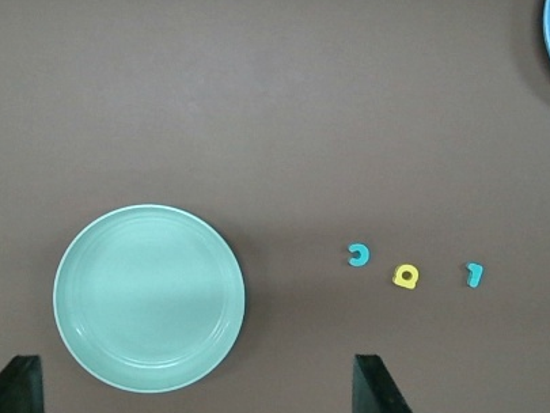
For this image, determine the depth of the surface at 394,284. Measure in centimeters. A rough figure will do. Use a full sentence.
From the viewpoint of this photo, the surface at 394,284 is 59 cm away.
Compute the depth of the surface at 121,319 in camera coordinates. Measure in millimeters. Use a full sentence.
The distance between the lens and the surface at 121,319 is 563 mm.
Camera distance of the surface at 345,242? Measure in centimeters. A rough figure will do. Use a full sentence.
The estimated depth of the surface at 345,242 from the camera is 58 cm.
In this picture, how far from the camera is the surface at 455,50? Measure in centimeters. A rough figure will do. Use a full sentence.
The camera sees the surface at 455,50 at a depth of 57 cm.
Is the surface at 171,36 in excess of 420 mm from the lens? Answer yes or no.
yes
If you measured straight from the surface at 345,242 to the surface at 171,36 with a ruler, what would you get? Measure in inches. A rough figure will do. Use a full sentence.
The Euclidean distance from the surface at 345,242 to the surface at 171,36 measures 11 in.
